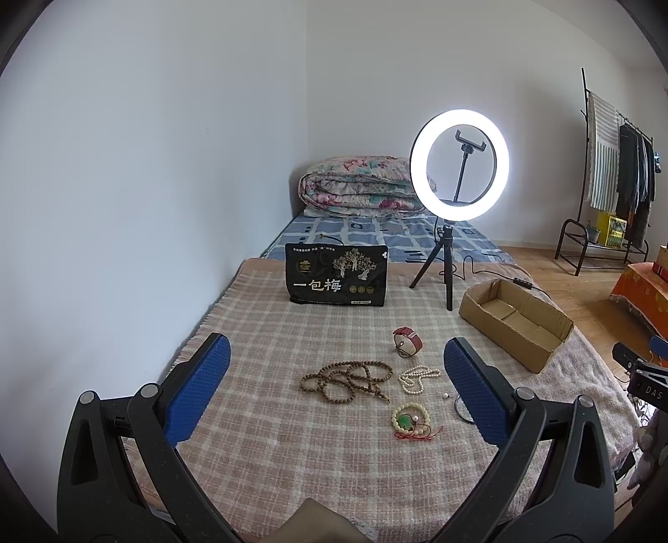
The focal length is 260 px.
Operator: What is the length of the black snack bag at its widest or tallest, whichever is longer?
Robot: 0.239 meters
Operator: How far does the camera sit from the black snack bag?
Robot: 0.604 meters
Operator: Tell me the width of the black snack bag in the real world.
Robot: 0.144 meters
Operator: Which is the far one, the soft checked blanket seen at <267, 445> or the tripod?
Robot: The tripod
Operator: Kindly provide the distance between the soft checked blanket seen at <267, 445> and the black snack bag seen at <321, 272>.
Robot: 0.399 meters
